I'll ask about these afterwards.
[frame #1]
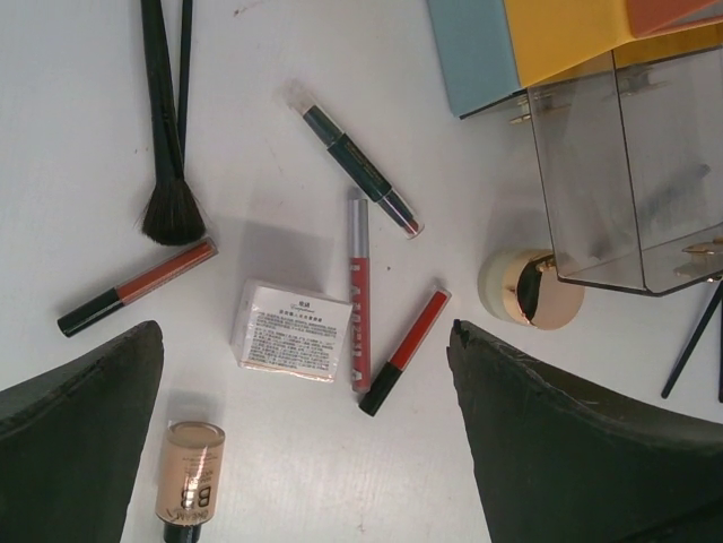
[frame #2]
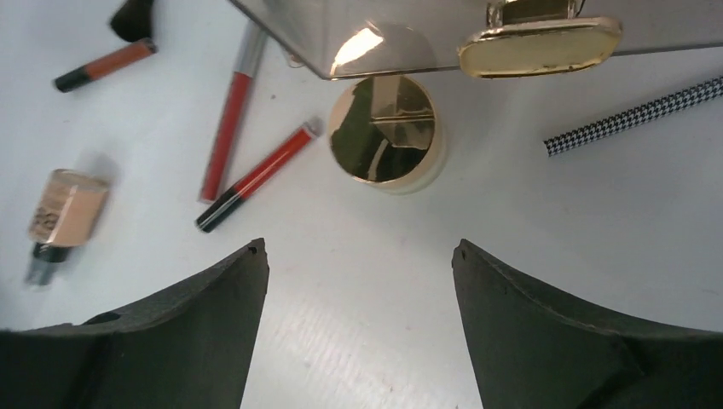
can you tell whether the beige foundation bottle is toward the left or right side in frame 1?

Left

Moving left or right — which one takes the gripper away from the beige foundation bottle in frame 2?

Right

